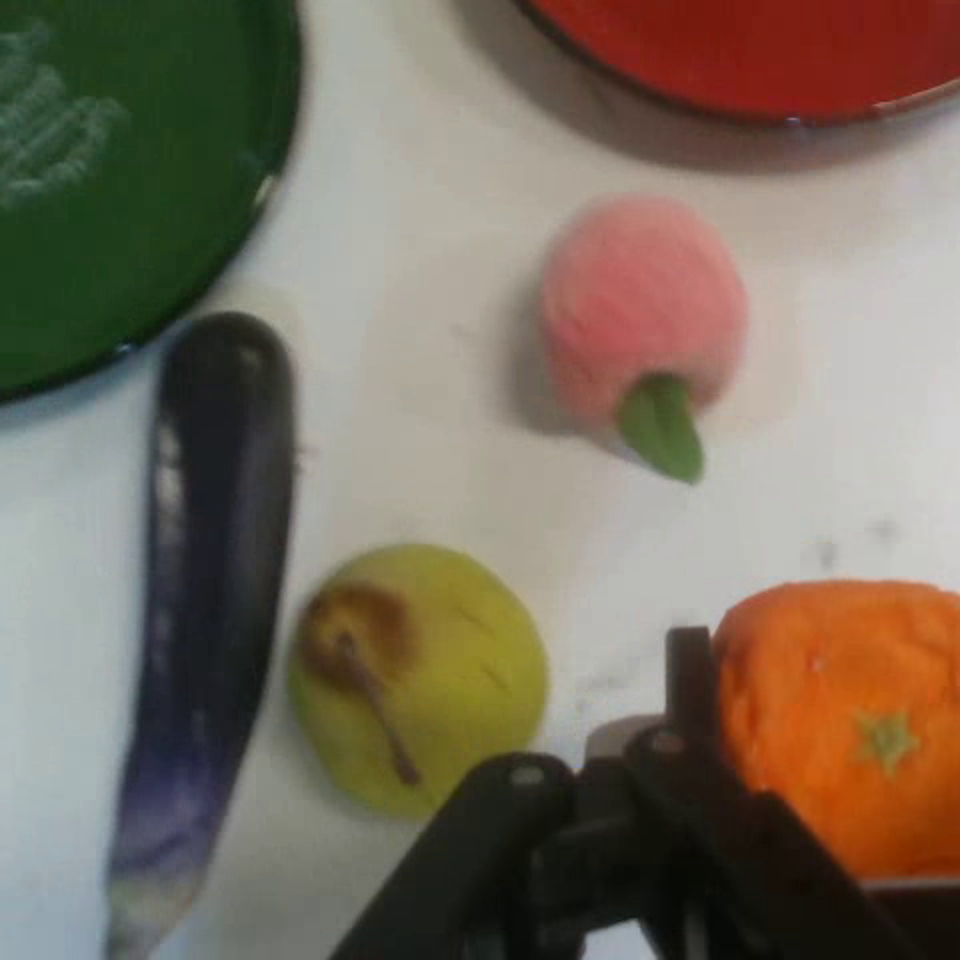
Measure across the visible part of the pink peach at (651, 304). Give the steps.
True span ≈ 6.5 cm
Endpoints: (540, 324), (745, 288)
Span in the image = √((745 − 540)² + (324 − 288)²) = 208 px
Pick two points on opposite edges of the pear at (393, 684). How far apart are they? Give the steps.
True span ≈ 7.0 cm
Endpoints: (310, 744), (516, 597)
Span in the image = √((516 − 310)² + (744 − 597)²) = 253 px
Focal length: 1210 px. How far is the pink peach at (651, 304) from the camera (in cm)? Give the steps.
Distance from the camera = focal length × true span / span in the image = 1210 × 6.5 / 208 = 37.8 cm
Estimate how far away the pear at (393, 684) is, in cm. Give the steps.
Distance from the camera = focal length × true span / span in the image = 1210 × 7.0 / 253 = 33.5 cm
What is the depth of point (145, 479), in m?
0.40
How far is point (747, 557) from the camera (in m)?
0.40
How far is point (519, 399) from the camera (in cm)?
40.6
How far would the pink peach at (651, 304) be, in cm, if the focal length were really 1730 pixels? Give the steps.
Distance from the camera = focal length × true span / span in the image = 1730 × 6.5 / 208 = 54.1 cm
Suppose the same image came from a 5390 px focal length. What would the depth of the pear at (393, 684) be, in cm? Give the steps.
Distance from the camera = focal length × true span / span in the image = 5390 × 7.0 / 253 = 149.1 cm
